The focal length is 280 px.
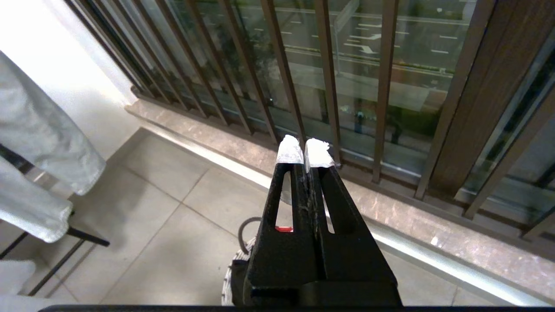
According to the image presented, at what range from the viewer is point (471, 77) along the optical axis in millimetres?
472

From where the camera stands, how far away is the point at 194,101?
1.178 metres

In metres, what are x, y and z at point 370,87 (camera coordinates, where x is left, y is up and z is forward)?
(-0.208, 0.156, 0.637)

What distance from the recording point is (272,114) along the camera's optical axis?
0.957 m

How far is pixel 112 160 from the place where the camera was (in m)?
1.640

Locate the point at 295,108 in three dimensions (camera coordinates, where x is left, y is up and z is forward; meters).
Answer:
(-0.048, 0.141, 0.837)

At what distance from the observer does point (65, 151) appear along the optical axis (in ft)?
3.132

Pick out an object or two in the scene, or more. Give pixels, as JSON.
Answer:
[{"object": "basket", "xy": [227, 277]}]

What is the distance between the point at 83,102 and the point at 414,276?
1.632 meters

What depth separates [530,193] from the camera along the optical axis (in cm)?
59.8

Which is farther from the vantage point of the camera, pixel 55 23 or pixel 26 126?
pixel 55 23

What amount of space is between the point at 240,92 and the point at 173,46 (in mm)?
287

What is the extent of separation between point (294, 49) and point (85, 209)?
1504 millimetres

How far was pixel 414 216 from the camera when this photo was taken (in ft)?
2.551

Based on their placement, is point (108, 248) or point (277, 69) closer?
point (277, 69)

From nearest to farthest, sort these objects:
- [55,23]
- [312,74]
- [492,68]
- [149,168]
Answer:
[492,68], [312,74], [55,23], [149,168]

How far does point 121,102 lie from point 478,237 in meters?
1.673

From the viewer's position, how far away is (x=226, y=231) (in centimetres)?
124.5
